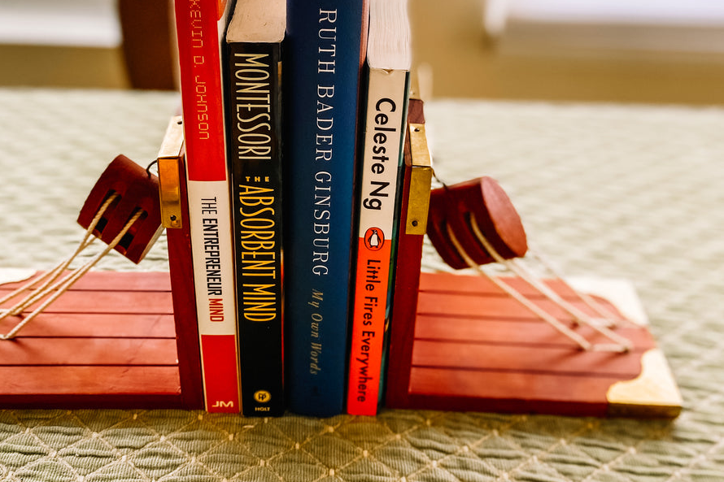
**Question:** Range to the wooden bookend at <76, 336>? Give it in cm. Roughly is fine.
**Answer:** 72 centimeters

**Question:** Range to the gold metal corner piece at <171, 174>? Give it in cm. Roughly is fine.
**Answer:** 62 centimeters

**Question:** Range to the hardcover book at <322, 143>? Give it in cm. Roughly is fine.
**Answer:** 60 centimeters

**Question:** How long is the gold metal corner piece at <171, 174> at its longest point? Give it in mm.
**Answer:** 59 millimeters

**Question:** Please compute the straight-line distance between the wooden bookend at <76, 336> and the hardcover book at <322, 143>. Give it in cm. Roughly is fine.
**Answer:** 22 centimeters

